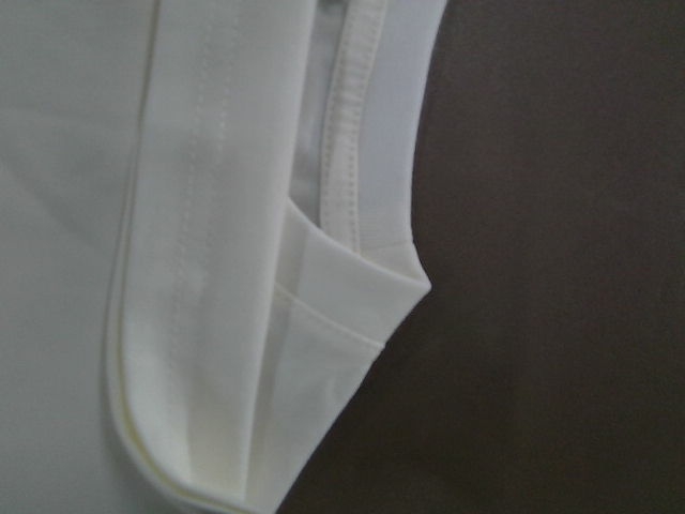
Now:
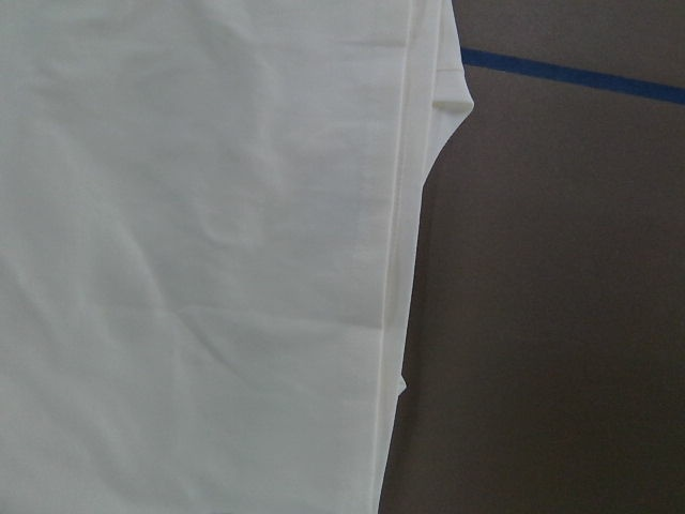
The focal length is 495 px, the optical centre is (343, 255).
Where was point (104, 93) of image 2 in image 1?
out of view
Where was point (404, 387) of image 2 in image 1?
[425, 288]
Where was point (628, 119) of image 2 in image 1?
out of view
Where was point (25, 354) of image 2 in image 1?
out of view
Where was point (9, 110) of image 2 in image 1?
out of view
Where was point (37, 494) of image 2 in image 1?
out of view
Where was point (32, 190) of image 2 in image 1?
out of view
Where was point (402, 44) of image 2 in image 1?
out of view
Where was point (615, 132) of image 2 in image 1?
out of view
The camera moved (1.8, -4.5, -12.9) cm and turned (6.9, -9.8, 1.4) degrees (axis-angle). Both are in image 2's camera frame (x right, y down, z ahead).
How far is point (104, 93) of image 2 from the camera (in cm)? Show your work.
In image 1: out of view, so can't triangulate
Estimated depth: about 28.8 cm
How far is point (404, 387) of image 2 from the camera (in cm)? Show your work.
In image 1: (425, 288)
Lens distortion: small
With the camera's turn undone = (425, 288) rotated by (-6.9, 9.8, -1.4) degrees = (519, 348)
Parallax in x = 519 - 404 = 115 px
Pixels from centre = 519 - 343 = 176 px
Depth = (focal length * move right - pixels from centre * move ahead) / parallax = (495 * 1.8 - 176 * (-12.9)) / 115 = (891 - (-2270.4)) / 115 = 3161.4 / 115 = 27.5 cm
